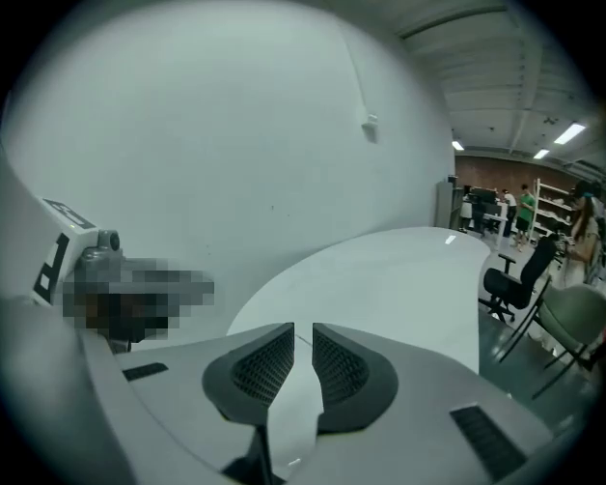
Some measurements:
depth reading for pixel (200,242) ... 41.5 cm
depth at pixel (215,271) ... 45.6 cm
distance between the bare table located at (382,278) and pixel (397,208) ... 64.9 cm
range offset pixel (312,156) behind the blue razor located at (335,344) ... Not in frame
